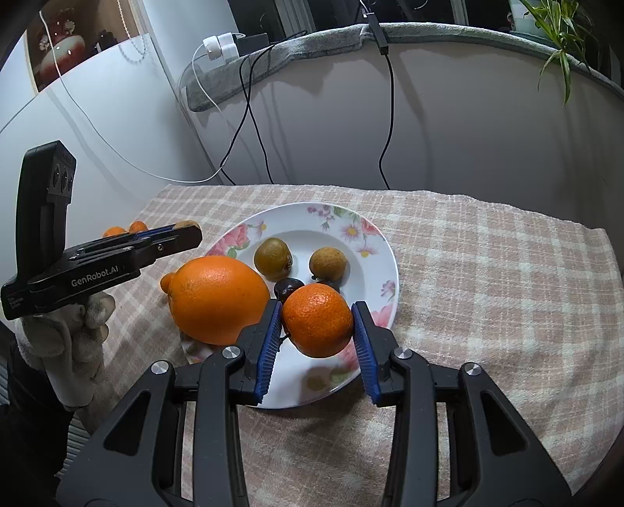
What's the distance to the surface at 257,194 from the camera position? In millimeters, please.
around 332 mm
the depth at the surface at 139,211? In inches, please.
around 17.3 in
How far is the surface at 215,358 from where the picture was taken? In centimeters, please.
around 7.3 cm
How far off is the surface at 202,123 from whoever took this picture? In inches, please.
around 19.5 in
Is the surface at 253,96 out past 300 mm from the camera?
yep
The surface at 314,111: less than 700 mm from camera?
yep
